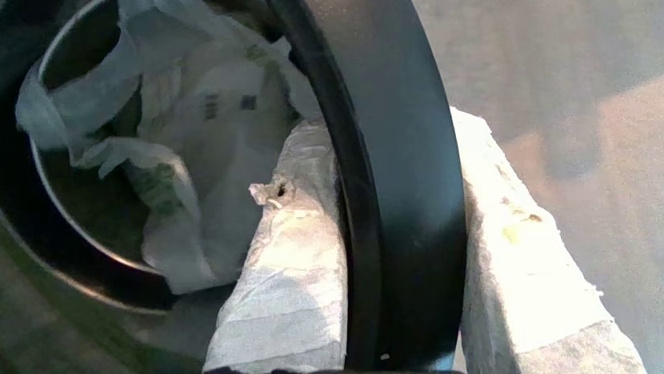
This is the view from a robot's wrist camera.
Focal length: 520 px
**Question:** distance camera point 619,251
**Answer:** 796 millimetres

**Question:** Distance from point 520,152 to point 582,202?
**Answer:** 130 millimetres

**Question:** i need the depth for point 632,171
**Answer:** 785 millimetres

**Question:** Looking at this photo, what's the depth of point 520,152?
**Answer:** 760 millimetres

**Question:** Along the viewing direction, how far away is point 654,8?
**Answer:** 774 millimetres

